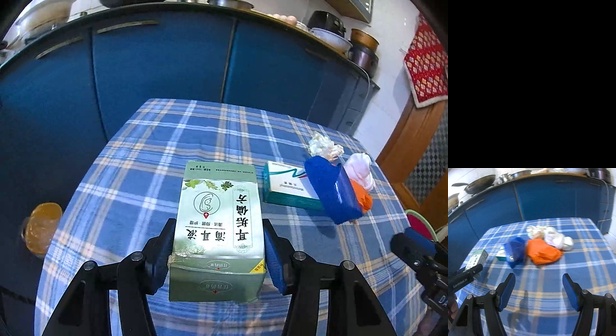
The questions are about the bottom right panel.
**Using depth, how far is the orange bag located at (543, 253) from the blue bag located at (515, 250)? Give it in cm.**
6.1

**Which is more close to camera, point (598, 299) or point (552, 253)?**
point (598, 299)

**What's the depth of the blue bag located at (515, 250) in this frame? Give it in cm.**
18.7

**what is distance of the orange bag located at (543, 253) to the camera
Give it in cm.**
19.0

**How far off is point (597, 197) from whoever took this picture? Give it in cm.**
57.1

